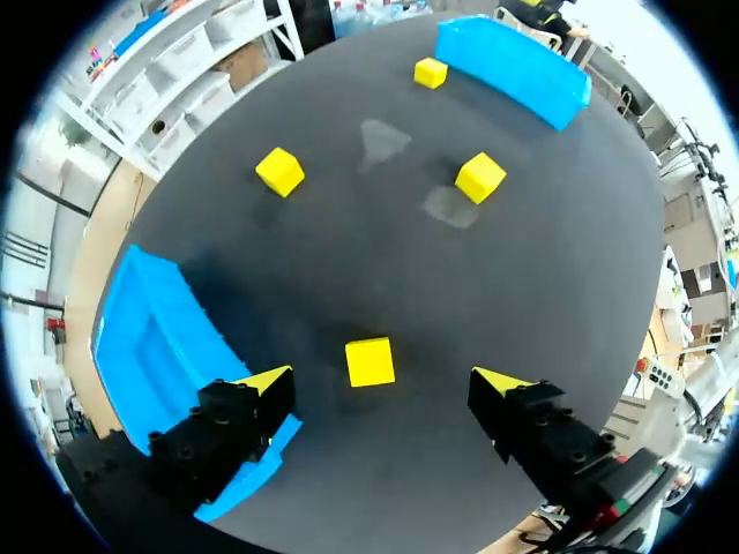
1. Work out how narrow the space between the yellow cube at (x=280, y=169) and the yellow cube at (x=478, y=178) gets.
14 cm
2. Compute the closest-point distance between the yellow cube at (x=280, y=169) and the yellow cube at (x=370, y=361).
14 cm
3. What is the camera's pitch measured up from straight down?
11 degrees
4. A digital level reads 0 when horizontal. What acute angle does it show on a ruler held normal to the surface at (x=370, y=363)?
89 degrees
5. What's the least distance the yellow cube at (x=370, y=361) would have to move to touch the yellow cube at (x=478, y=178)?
14 cm
